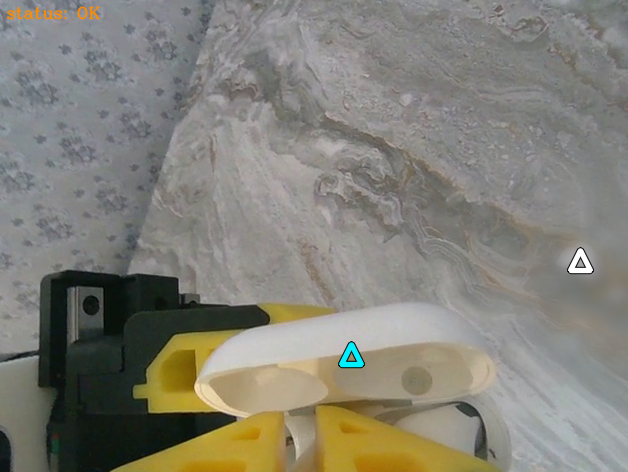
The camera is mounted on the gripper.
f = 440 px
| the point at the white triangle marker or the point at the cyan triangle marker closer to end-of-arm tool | The point at the cyan triangle marker. |
